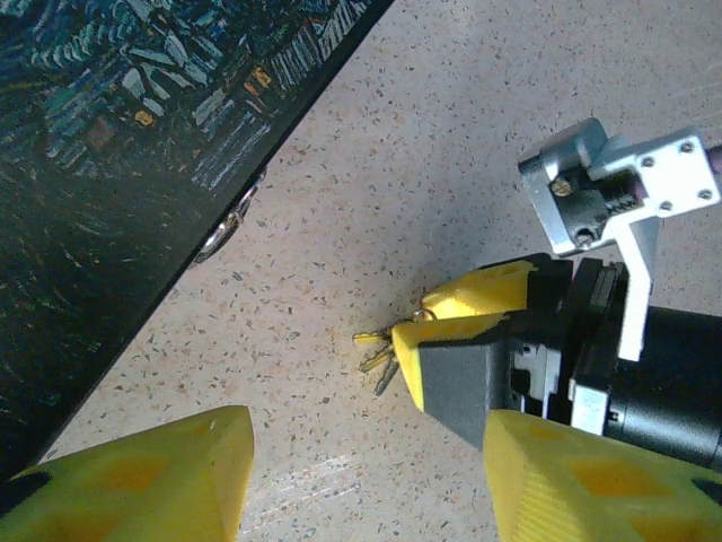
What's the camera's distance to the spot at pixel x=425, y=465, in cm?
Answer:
24.5 cm
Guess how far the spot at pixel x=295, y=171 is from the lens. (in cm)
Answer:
21.0 cm
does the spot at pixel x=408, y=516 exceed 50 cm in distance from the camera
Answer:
nope
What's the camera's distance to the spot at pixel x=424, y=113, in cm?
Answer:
25.0 cm
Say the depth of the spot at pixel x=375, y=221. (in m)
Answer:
0.232 m
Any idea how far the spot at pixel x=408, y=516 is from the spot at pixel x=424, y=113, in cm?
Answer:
22.5 cm
